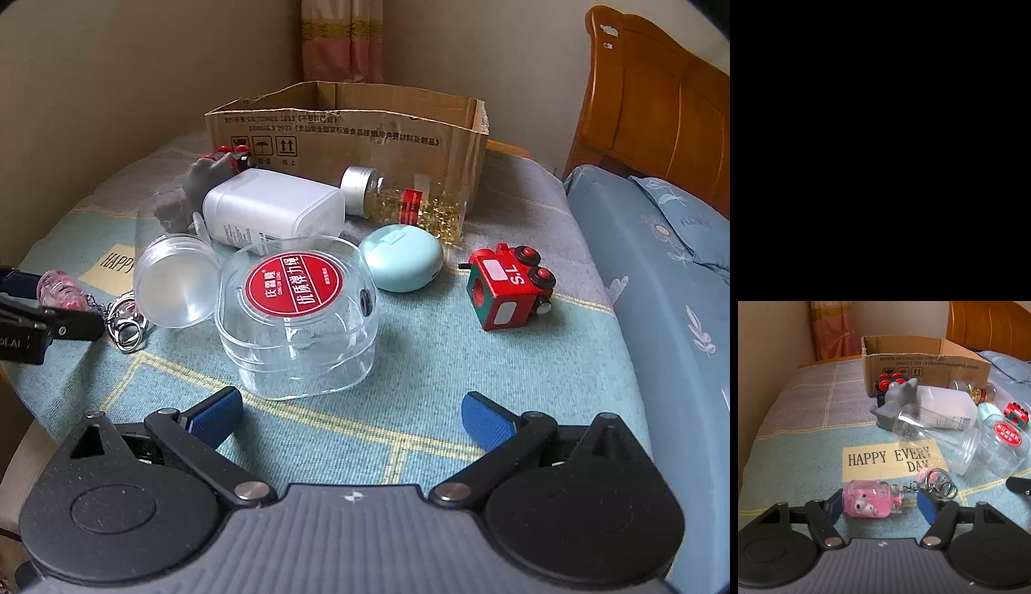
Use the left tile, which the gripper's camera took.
Of the point at 595,271 and the point at 158,341, which is a longer way from the camera?
Options: the point at 158,341 | the point at 595,271
Answer:
the point at 595,271
If I drew a straight line from the point at 446,153 to the point at 438,399, how long would it be?
Options: 0.182m | 0.401m
Answer:
0.182m
camera to the point at 446,153 distance pls
Options: 0.232m | 0.797m | 0.430m
Answer:
0.232m
The point at 438,399 closer than 0.081m to the lens?
Options: No | Yes
Answer:
No
